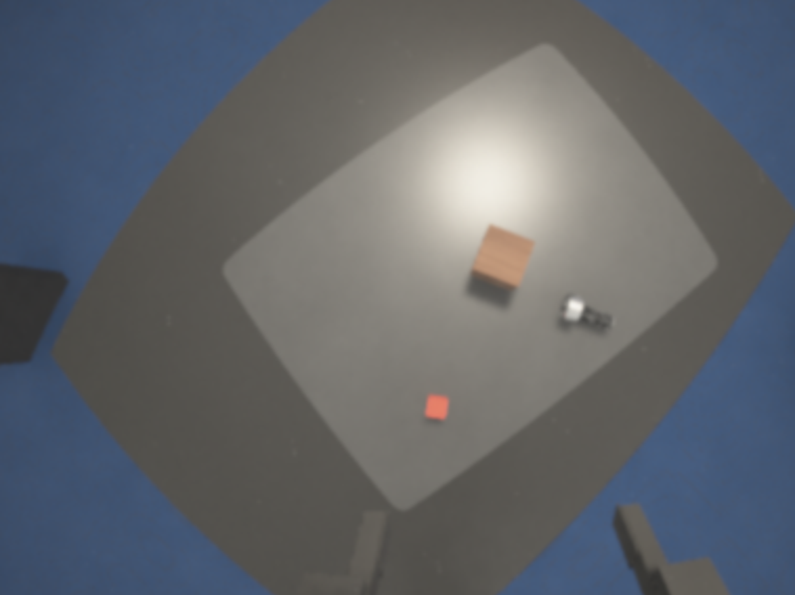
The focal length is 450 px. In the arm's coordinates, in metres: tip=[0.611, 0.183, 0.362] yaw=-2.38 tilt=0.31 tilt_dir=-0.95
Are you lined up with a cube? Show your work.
Cube: at (437, 407)
Spot straight below the gripper: (464, 395)
Offset right in the image ≈ -0.029 m
Offset up in the image ≈ -0.010 m
Image right, in the arm's axes = (cos(yaw), sin(yaw)) = (cos(-2.38), sin(-2.38)) = (-0.724, -0.690)
Image up, in the arm's axes = (-sin(yaw), cos(yaw)) = (0.690, -0.724)
Move = offset right × image right + offset up × image up = -0.029 × (-0.724, -0.690) + (-0.010) × (0.690, -0.724) = (0.014, 0.027) m
Target = tip + move = (0.611, 0.183) + (0.014, 0.027) = (0.625, 0.210) m
Distance to move = √(0.014² + 0.027²) = 0.030 m
Lined up (within 0.02 m)? 0.030 ≥ 0.02, so no
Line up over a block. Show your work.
Block: at (502, 258)
Spot straight below the gripper: (464, 395)
Offset right in the image ≈ 0.036 m
Offset up in the image ≈ 0.139 m
Image right, in the arm's axes = (cos(yaw), sin(yaw)) = (cos(-2.38), sin(-2.38)) = (-0.724, -0.690)
Image up, in the arm's axes = (-sin(yaw), cos(yaw)) = (0.690, -0.724)
Move = offset right × image right + offset up × image up = 0.036 × (-0.724, -0.690) + 0.139 × (0.690, -0.724) = (0.070, -0.125) m
Target = tip + move = (0.611, 0.183) + (0.070, -0.125) = (0.681, 0.058) m
Distance to move = √(0.070² + (-0.125)²) = 0.143 m
Lined up before the move (within 0.02 m)? 0.143 ≥ 0.02, so no
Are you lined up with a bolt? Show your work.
Bolt: at (586, 315)
Spot straight below the gripper: (464, 395)
Offset right in the image ≈ 0.129 m
Offset up in the image ≈ 0.084 m
Image right, in the arm's axes = (cos(yaw), sin(yaw)) = (cos(-2.38), sin(-2.38)) = (-0.724, -0.690)
Image up, in the arm's axes = (-sin(yaw), cos(yaw)) = (0.690, -0.724)
Move = offset right × image right + offset up × image up = 0.129 × (-0.724, -0.690) + 0.084 × (0.690, -0.724) = (-0.035, -0.150) m
Target = tip + move = (0.611, 0.183) + (-0.035, -0.150) = (0.576, 0.033) m
Distance to move = √((-0.035)² + (-0.150)²) = 0.154 m
Lined up (within 0.02 m)? 0.154 ≥ 0.02, so no
